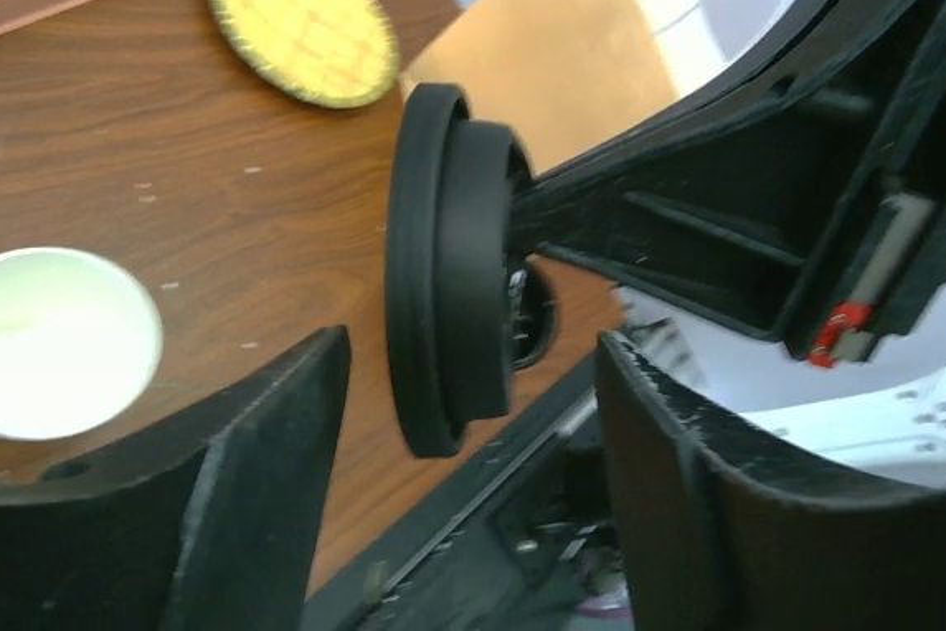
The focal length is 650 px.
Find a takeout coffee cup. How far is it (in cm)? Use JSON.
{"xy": [63, 329], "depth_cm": 29.4}
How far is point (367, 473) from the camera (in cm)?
46.9
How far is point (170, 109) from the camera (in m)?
0.47
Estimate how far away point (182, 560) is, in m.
0.07
